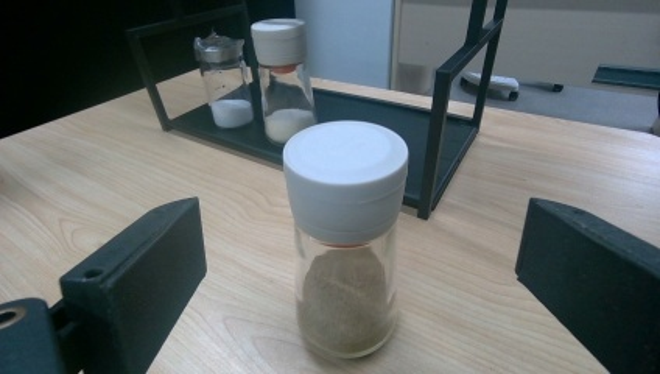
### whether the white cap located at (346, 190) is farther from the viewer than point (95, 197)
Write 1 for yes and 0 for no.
0

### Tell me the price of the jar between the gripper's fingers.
I can't tell its price from the photo.

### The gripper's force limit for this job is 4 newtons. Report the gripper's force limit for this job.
4 newtons.

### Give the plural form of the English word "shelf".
The plural of "shelf" is "shelves".

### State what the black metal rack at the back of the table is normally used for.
It is normally used for holding and organising small items such as seasoning jars.

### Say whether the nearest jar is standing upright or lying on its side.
The nearest jar is standing upright.

